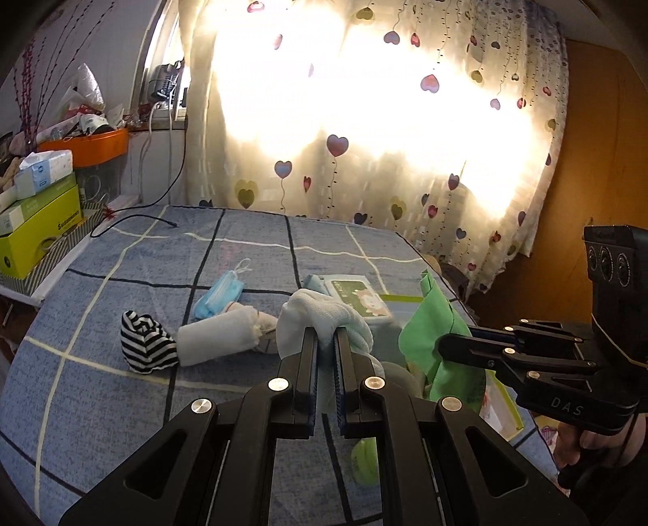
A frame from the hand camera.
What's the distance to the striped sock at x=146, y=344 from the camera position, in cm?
~21.0 centimetres.
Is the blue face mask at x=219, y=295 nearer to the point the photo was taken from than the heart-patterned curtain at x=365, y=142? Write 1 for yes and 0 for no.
1
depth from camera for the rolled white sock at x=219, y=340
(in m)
~0.238 metres.
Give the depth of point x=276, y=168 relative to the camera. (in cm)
~57.1 centimetres.
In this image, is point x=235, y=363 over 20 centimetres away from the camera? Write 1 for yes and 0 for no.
1
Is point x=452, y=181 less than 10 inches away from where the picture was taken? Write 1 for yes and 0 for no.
0
